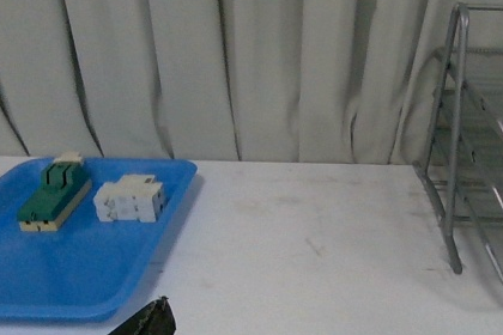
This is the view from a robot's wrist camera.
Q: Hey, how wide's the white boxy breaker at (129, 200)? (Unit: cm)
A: 8.7 cm
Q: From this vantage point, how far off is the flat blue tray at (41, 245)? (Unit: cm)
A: 56.3 cm
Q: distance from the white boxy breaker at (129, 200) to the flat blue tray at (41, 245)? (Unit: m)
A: 0.113 m
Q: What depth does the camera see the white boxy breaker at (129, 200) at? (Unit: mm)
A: 595 mm
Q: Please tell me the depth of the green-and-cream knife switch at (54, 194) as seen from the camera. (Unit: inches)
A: 24.1 in
